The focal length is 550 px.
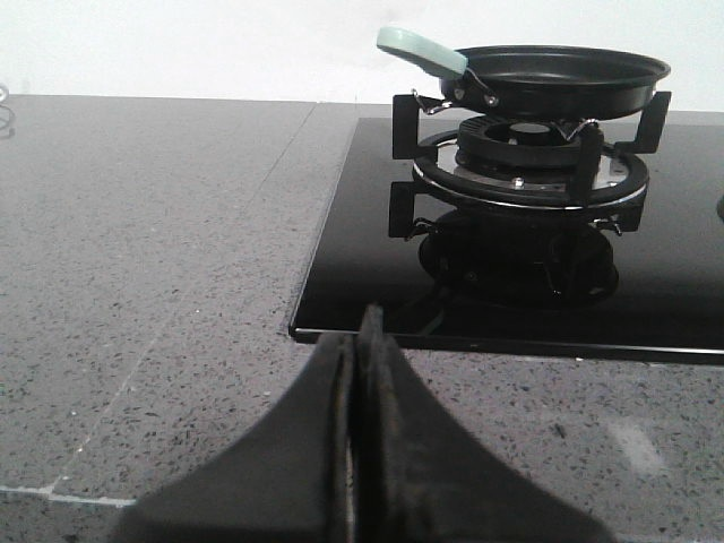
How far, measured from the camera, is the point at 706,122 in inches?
24.83

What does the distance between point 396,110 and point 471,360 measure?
23.6 centimetres

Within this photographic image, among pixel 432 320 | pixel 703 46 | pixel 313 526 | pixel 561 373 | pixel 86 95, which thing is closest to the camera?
pixel 313 526

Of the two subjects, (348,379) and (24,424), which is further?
(24,424)

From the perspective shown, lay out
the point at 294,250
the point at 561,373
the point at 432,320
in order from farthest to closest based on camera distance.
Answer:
the point at 294,250
the point at 432,320
the point at 561,373

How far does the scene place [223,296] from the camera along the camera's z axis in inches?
11.09

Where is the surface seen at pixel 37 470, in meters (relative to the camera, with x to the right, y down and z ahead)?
(-0.107, 0.074, 0.185)

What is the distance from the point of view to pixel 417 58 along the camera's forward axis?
0.313 m

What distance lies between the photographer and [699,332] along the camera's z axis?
25.3cm

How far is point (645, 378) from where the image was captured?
229 mm

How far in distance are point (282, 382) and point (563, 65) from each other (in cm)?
38.7

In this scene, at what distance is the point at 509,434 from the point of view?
199 millimetres

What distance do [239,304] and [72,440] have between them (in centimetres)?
9.7

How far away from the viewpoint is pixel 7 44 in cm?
69.0

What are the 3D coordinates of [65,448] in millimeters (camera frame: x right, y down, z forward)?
(-102, 70, 192)

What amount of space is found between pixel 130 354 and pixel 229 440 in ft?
0.237

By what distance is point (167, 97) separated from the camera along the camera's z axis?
0.713m

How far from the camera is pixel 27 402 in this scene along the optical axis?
213 mm

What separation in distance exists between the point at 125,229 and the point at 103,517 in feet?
0.727

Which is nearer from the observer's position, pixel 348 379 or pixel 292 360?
pixel 348 379

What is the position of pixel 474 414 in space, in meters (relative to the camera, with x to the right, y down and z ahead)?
(0.042, 0.063, 0.208)

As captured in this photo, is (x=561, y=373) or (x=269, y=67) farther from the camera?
(x=269, y=67)
